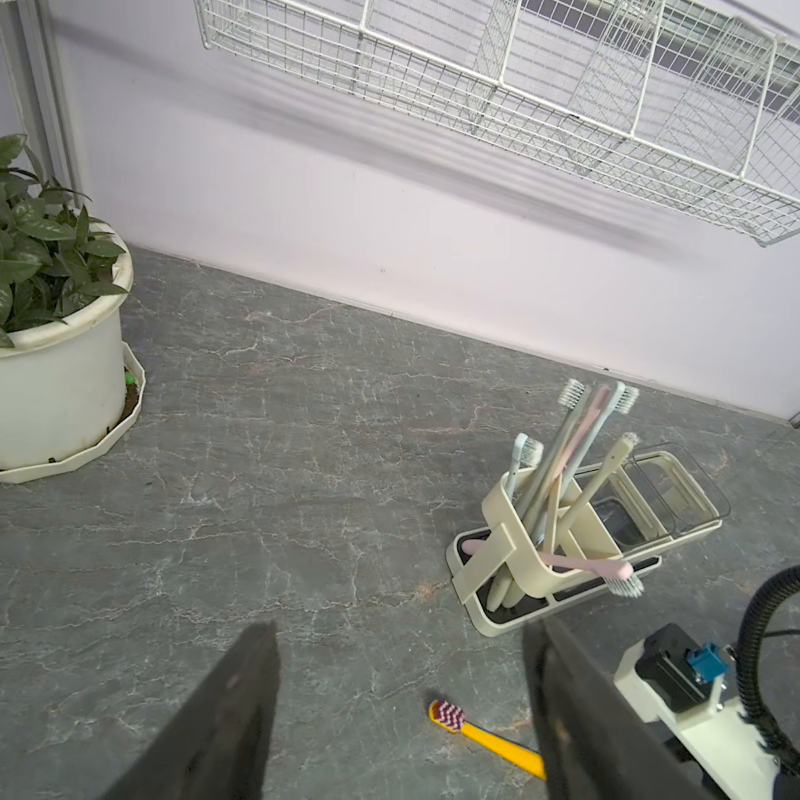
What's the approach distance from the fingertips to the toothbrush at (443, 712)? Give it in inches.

5.2

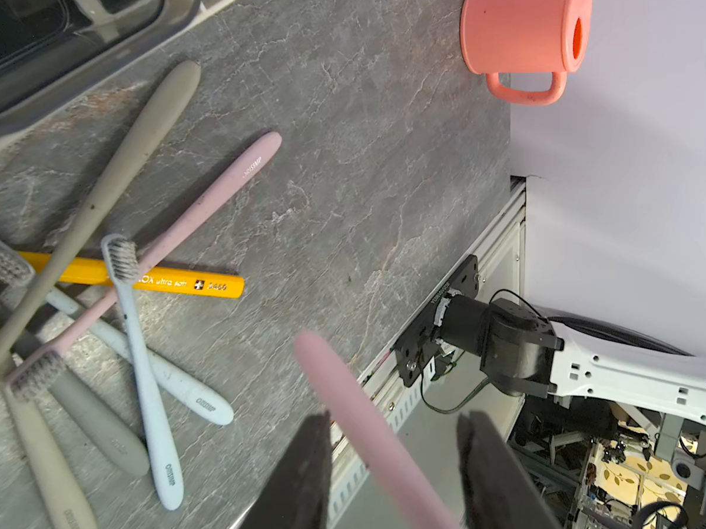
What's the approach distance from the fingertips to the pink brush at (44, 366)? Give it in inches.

2.6

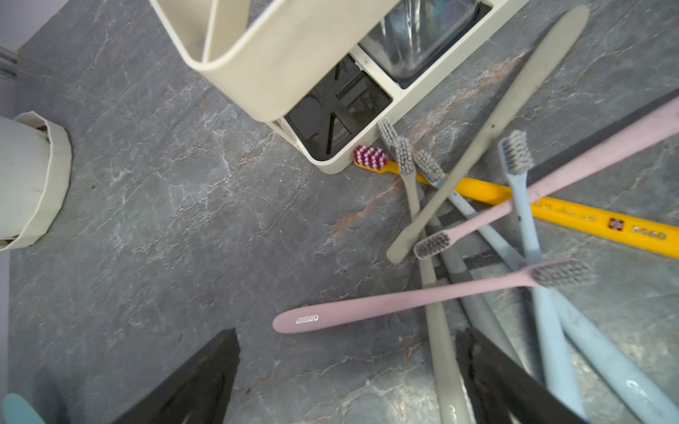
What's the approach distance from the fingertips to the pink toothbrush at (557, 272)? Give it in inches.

0.9

